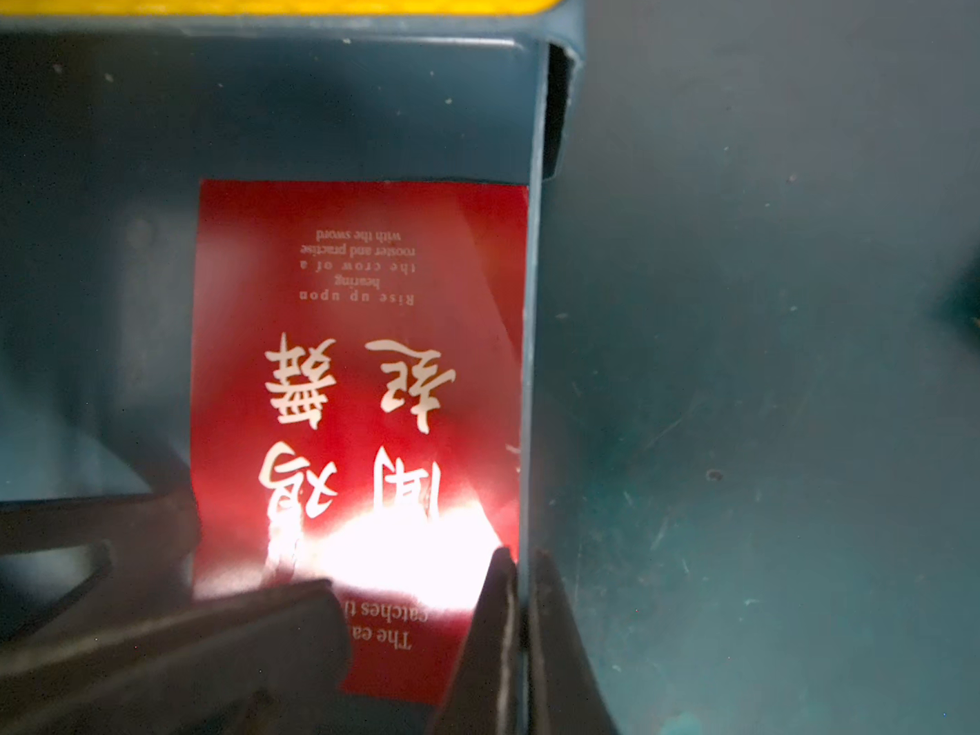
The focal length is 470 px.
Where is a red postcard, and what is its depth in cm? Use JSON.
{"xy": [359, 305], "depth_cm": 14.2}
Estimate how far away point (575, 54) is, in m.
0.07
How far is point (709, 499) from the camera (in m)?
0.14
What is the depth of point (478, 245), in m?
0.14
